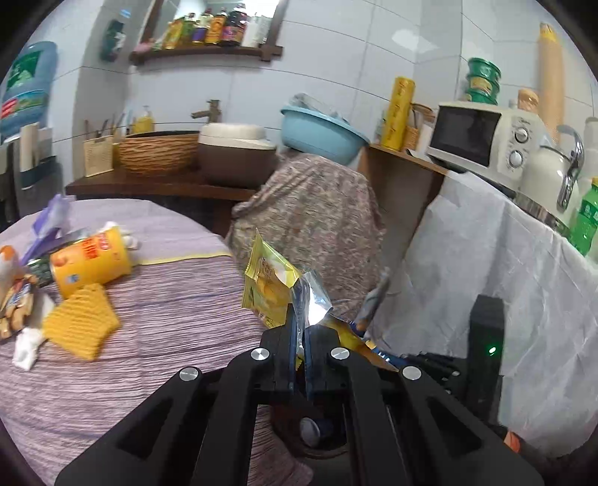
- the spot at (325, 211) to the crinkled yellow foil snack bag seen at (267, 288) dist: 23 in.
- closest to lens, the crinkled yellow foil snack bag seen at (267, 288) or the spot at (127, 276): The crinkled yellow foil snack bag seen at (267, 288).
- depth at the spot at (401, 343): 22 in.
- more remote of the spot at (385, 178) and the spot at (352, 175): The spot at (385, 178).
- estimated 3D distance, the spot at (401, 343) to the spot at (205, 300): 22 in.
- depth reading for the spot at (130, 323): 8 in.
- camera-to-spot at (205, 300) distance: 10 in.
